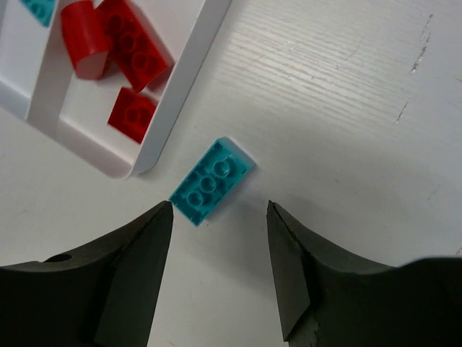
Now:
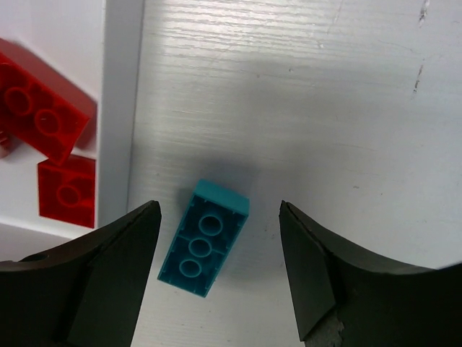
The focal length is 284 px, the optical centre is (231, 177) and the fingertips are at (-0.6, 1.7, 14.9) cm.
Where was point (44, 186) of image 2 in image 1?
[119, 104]
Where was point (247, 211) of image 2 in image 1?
[249, 167]
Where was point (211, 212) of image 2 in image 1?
[224, 159]
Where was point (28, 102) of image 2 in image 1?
[133, 44]
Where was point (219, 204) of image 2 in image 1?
[231, 154]
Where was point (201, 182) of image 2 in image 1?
[224, 137]
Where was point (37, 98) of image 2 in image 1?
[140, 43]
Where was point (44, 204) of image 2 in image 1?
[113, 116]
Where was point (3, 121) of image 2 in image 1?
[112, 52]
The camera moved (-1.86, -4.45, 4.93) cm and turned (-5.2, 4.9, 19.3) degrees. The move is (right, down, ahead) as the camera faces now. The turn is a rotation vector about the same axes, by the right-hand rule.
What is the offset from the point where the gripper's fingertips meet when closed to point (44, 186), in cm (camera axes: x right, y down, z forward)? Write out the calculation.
Same point in image 1: (119, 104)
Lens distortion: small
Without the rotation = (119, 104) rotated by (5.2, -4.9, -19.3) degrees = (64, 121)
Shift in y = 121 - 186 = -65 px
Pixels from centre = 121 - 177 = -56 px
Depth = (focal length · move down - pixels from centre · move ahead) / shift = (284 · (-4.45) - (-56) · 4.93) / (-65) = (-1263.8 - (-276.08)) / (-65) = -987.72 / (-65) = 15.2 cm
Right of the camera ≈ -10.2 cm
Down from the camera ≈ 0.5 cm
From the fingertips = (right, down, depth) - fingertips = (-10.2, 0.5, 15.2) - (-0.6, 1.7, 14.9) = (-9.6, -1.2, 0.3) cm
Between the fingers? no
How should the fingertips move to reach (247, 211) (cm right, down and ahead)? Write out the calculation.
Same point in image 1: (249, 167)
Lens distortion: small
Without the rotation = (249, 167) rotated by (5.2, -4.9, -19.3) degrees = (217, 140)
Shift in y = 140 - 211 = -71 px
Pixels from centre = 140 - 177 = -37 px
Depth = (focal length · move down - pixels from centre · move ahead) / shift = (284 · (-4.45) - (-37) · 4.93) / (-71) = (-1263.8 - (-182.41)) / (-71) = -1081.39 / (-71) = 15.2 cm
Right of the camera = (x - centre x) · depth / focal length = (247 - 231) · 15.2 / 284 = 0.9 cm
Down from the camera = (y - centre y) · depth / focal length = (211 - 177) · 15.2 / 284 = 1.8 cm
From the fingertips = (right, down, depth) - fingertips = (0.9, 1.8, 15.2) - (-0.6, 1.7, 14.9) = (1.5, 0.1, 0.3) cm
Between the fingers? yes
